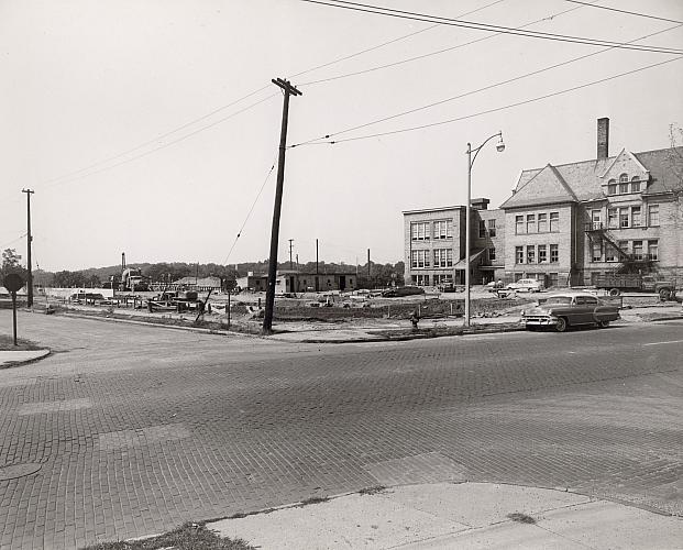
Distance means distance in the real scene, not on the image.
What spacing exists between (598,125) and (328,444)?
74.1 metres

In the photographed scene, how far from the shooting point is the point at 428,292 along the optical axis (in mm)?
68875

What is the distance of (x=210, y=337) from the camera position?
24359 millimetres

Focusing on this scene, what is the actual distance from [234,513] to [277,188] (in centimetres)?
2088

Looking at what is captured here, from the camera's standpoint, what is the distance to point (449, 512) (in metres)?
5.22

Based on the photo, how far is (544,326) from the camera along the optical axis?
2411 centimetres

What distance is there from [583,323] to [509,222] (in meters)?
49.5

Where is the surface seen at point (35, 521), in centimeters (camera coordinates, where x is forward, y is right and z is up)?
(525, -289, -233)

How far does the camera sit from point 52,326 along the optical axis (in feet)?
107

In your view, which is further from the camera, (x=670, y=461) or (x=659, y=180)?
(x=659, y=180)

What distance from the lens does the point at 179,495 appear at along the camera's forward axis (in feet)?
19.2

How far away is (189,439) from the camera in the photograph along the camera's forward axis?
7.92m

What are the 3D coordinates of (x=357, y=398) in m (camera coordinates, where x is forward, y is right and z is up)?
(10.45, 0.31, -2.33)

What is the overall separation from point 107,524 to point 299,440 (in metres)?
3.07

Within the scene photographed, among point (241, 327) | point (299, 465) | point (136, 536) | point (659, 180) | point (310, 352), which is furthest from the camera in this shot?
point (659, 180)

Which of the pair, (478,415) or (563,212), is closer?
(478,415)

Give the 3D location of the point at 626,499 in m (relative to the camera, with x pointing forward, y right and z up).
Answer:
(5.63, 2.89, -2.28)

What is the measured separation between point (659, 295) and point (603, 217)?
21.8m

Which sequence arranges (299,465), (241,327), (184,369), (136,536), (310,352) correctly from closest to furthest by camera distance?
(136,536) < (299,465) < (184,369) < (310,352) < (241,327)

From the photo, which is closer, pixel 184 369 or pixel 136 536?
pixel 136 536

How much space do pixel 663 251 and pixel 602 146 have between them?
58.2 feet

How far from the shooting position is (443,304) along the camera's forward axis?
43906 mm

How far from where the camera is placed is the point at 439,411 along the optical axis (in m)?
9.45
